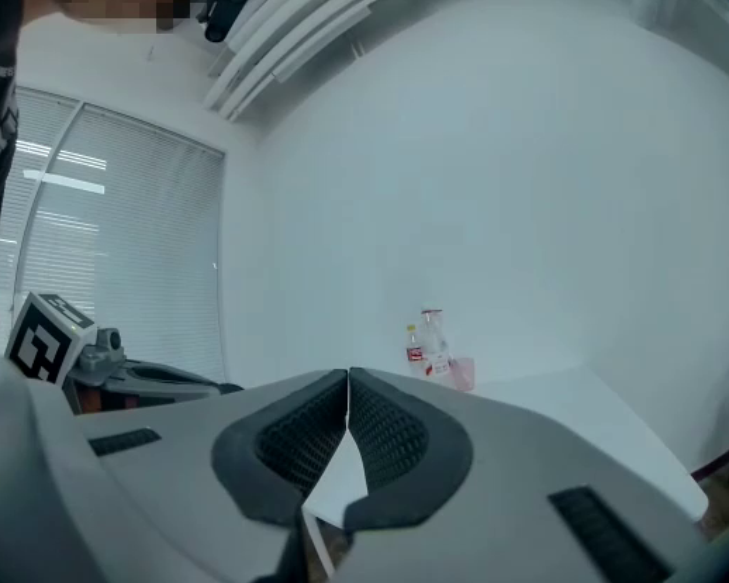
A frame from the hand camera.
Question: What depth does the camera see pixel (268, 344) at?
1. 126.7 centimeters 2. 267.8 centimeters
Answer: 1.

Question: Checking: how far is pixel (467, 89) from my camera right now?
1. 62.8 centimeters 2. 29.7 centimeters 3. 281.1 centimeters 4. 132.9 centimeters
Answer: 1.

Question: How far is pixel (259, 352) from me, looking through this camera?
1. 264.2 centimeters 2. 124.8 centimeters 3. 58.9 centimeters
Answer: 2.

Question: Looking at this photo, is pixel (214, 196) or pixel (346, 458) farther from where the picture was taken?
1. pixel (346, 458) 2. pixel (214, 196)
Answer: 2.

Question: How far does the camera sit from pixel (203, 144)?
1. 54.7 centimeters 2. 106.1 centimeters 3. 205.6 centimeters 4. 28.2 centimeters
Answer: 2.

Question: Looking at this photo, what's the depth of pixel (436, 272)?
1. 117.1 centimeters 2. 74.8 centimeters 3. 183.5 centimeters 4. 47.7 centimeters
Answer: 2.

Question: What distance is there between pixel (467, 89) and pixel (214, 196)?
1. 158.6 centimeters 2. 95.2 centimeters
Answer: 1.

